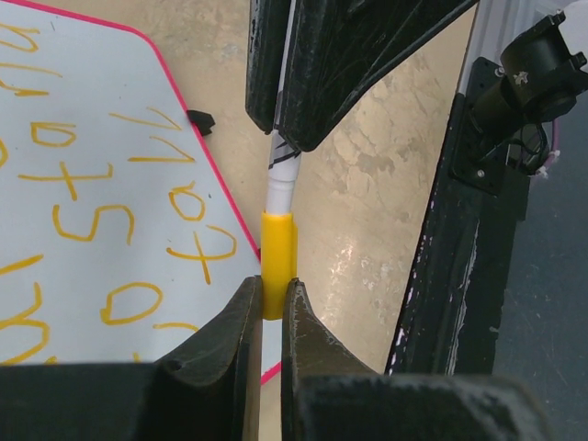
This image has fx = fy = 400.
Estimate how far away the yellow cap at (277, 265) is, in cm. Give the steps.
Real size: about 1.2 cm
Edge pixels: (261, 265), (296, 265)
Apparent size = 296 - 261 = 35 px
Distance = focal length * real size / apparent size = 400 * 1.2 / 35 = 13.7 cm
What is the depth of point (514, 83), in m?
0.414
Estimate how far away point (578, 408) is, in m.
0.430
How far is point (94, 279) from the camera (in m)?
0.249
